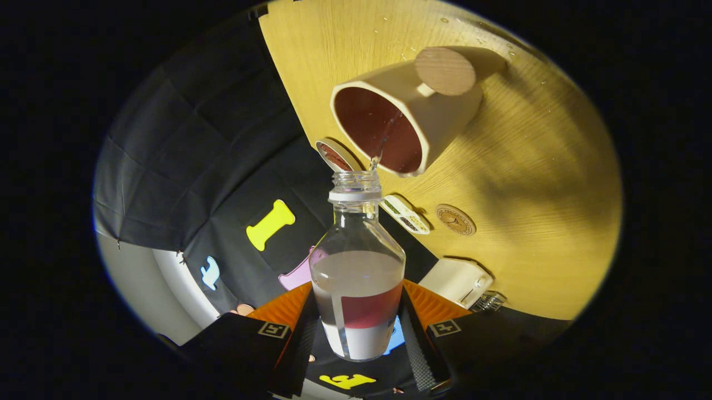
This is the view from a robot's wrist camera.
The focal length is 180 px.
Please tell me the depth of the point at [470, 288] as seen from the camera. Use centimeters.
Its depth is about 36.0 cm.
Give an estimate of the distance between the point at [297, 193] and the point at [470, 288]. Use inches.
Roughly 33.0 in in a straight line.
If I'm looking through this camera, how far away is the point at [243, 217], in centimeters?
The camera is 85.3 cm from the point at [243, 217].
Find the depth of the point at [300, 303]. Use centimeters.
Estimated at 10.3 cm.
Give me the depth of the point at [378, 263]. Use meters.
0.100 m.
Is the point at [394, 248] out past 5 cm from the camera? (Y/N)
Y
